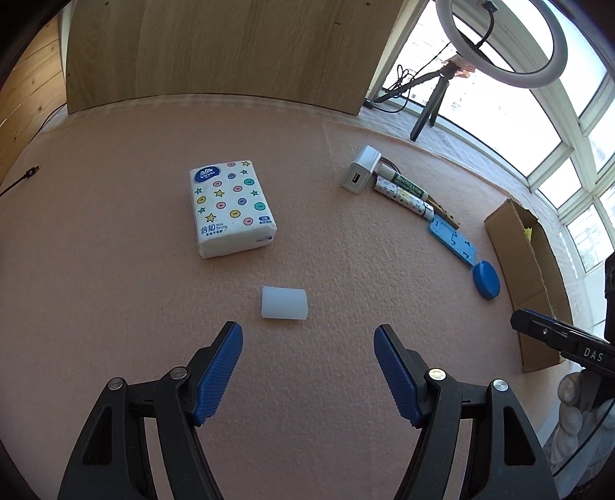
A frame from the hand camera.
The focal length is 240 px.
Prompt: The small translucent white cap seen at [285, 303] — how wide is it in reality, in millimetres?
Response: Best guess: 21 mm.

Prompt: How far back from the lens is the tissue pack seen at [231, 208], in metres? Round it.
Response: About 0.15 m.

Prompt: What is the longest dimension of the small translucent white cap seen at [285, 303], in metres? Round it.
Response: About 0.03 m.

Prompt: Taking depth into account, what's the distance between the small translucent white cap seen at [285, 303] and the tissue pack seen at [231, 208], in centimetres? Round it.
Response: Estimated: 7 cm.

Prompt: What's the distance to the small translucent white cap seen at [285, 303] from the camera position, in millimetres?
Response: It's about 153 mm away.

